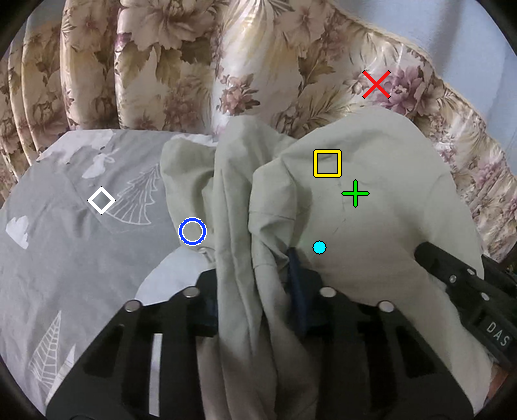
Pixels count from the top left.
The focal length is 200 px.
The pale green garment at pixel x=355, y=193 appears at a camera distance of 0.135 metres.
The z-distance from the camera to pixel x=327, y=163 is 0.144 metres.
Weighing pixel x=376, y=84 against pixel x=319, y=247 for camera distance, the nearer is pixel x=319, y=247.
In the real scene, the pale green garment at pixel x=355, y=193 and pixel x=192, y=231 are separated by 0.122 metres, point to point.
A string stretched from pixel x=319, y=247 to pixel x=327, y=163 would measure 0.064 metres.
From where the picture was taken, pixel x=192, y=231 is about 0.138 metres away.
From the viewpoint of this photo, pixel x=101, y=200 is 0.151 metres away.
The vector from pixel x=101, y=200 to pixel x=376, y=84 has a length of 0.429 metres.
